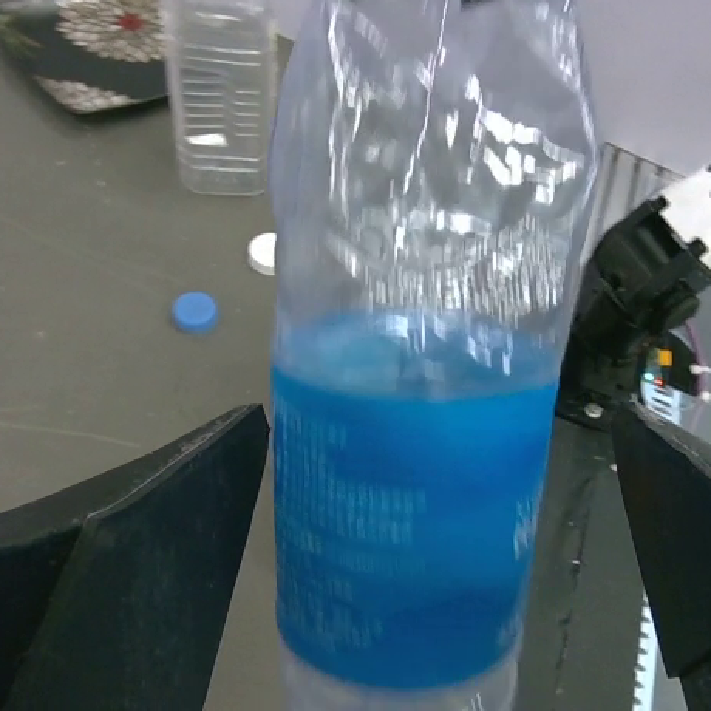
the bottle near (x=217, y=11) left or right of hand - left
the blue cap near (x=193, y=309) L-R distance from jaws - left: 20 centimeters
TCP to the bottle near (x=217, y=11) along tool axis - 38 centimeters
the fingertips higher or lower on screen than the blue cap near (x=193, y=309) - lower
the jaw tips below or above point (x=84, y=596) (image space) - above
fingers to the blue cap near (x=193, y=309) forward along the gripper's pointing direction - 25 centimeters
